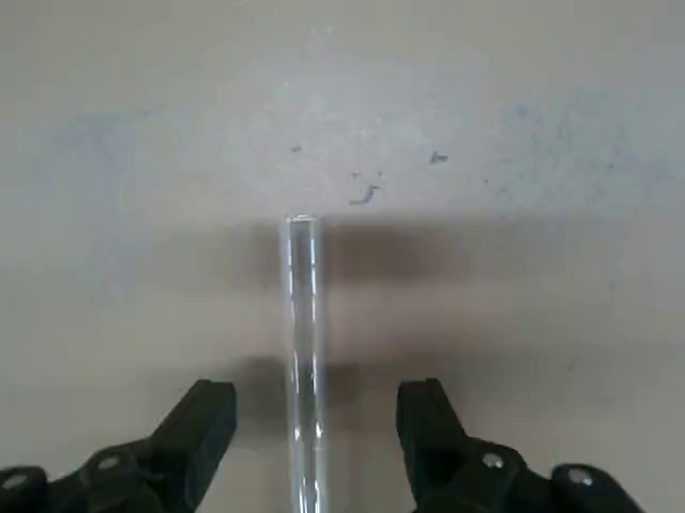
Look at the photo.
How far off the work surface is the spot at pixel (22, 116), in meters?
Around 0.000 metres.
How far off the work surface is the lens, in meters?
Around 0.181 metres.
